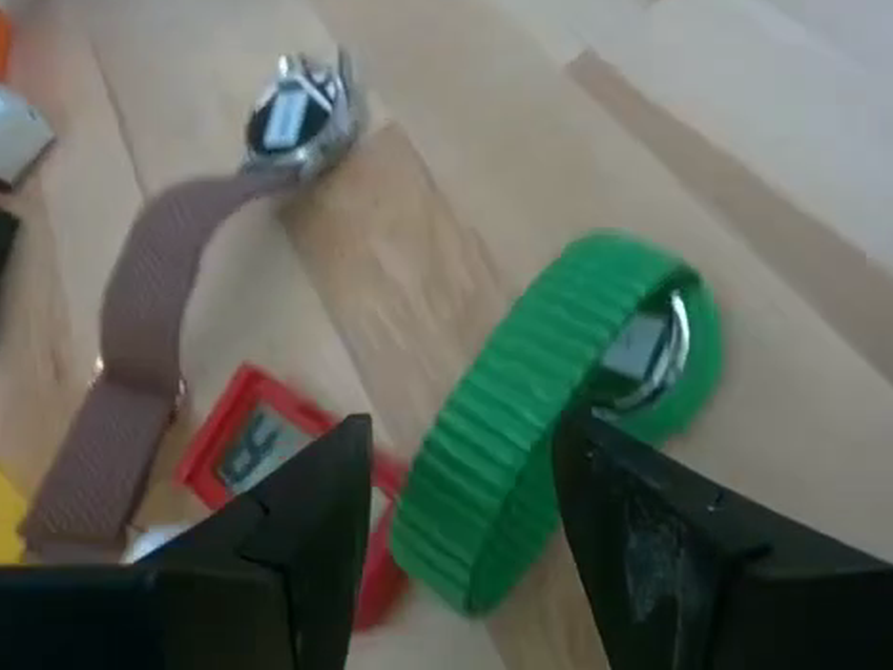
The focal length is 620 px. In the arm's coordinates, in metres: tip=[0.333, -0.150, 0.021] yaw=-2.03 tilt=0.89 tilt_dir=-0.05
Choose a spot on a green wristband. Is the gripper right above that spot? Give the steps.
Green wristband: at (474, 525)
Going straight down, the gripper lands at: (469, 440)
Error right in the image ~ 0.001 m
Error up in the image ~ -0.015 m
Image right, in the arm's axes = (cos(yaw), sin(yaw)) = (cos(-2.03), sin(-2.03)) = (-0.443, -0.896)
Image up, in the arm's axes = (-sin(yaw), cos(yaw)) = (0.896, -0.443)
Move = error right * image right + error up * image up = 0.001 * (-0.443, -0.896) + (-0.015) * (0.896, -0.443) = (-0.014, 0.006) m
Goal = tip + move = (0.333, -0.150) + (-0.014, 0.006) = (0.319, -0.144) m
Length of the move = sqrt((-0.014)**2 + 0.006**2) = 0.015 m
Lined up (within 0.02 m)? 0.015 < 0.02, so yes
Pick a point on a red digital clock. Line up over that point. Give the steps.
Red digital clock: at (266, 420)
Going straight down, the gripper lands at: (469, 440)
Error right in the image ~ -0.061 m
Error up in the image ~ 0.017 m
Image right, in the arm's axes = (cos(yaw), sin(yaw)) = (cos(-2.03), sin(-2.03)) = (-0.443, -0.896)
Image up, in the arm's axes = (-sin(yaw), cos(yaw)) = (0.896, -0.443)
Move = error right * image right + error up * image up = -0.061 * (-0.443, -0.896) + 0.017 * (0.896, -0.443) = (0.042, 0.047) m
Goal = tip + move = (0.333, -0.150) + (0.042, 0.047) = (0.375, -0.103) m
Length of the move = sqrt(0.042**2 + 0.047**2) = 0.063 m
Already lined up (within 0.02 m)? 0.063 >= 0.02, so no
